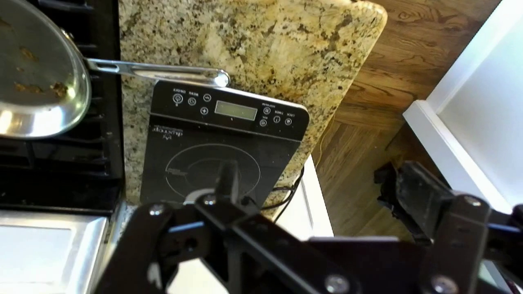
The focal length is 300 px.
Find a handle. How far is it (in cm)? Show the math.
Pixel: (197, 76)
Opposite edges: (89, 67), (230, 78)
Apparent span = sqrt((230 - 89)^2 + (78 - 67)^2) = 141 px
True span ≈ 21.0 cm
Distance from the camera = focal length * true span / apparent span = 300 * 21.0 / 141 = 44.7 cm
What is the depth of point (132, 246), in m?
0.090
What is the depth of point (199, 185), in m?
0.682
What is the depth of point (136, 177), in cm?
72.8
